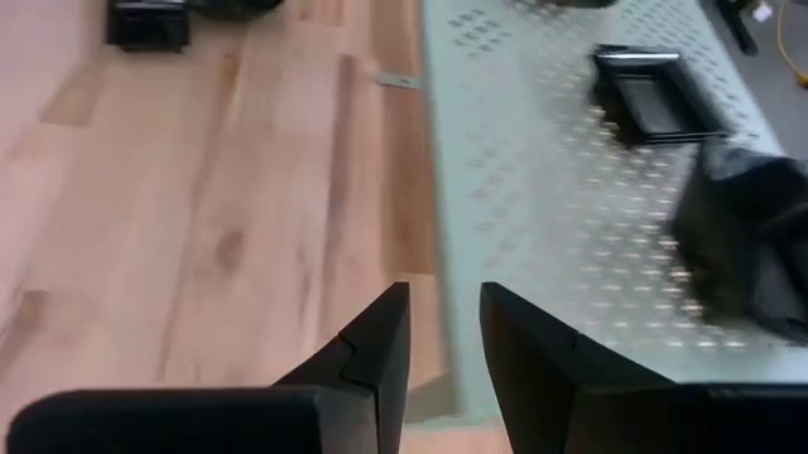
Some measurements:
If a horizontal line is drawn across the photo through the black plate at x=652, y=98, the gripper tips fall below it.
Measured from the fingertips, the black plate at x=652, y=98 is 18.2 cm away.
